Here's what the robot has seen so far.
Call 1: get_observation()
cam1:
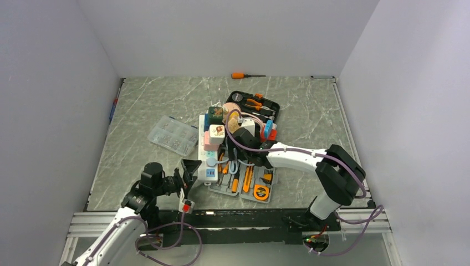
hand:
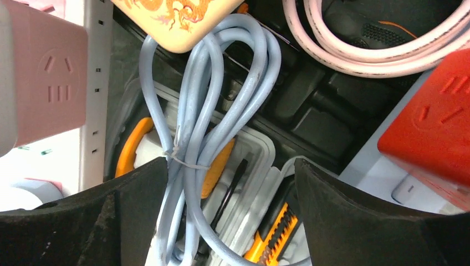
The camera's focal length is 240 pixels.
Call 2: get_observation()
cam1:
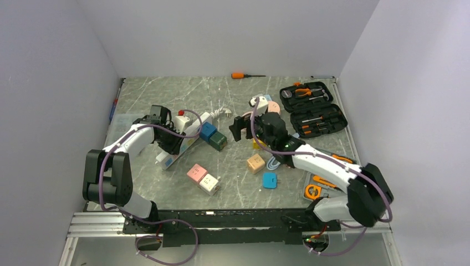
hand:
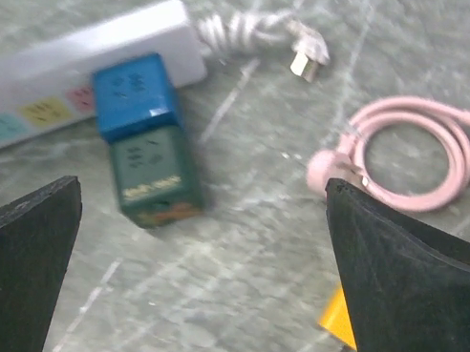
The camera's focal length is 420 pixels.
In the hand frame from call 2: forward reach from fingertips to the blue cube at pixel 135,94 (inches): 5.4
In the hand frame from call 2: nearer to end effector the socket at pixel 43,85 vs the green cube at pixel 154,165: green cube
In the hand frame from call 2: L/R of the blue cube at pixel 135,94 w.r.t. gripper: left
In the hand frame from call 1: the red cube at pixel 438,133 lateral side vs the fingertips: right
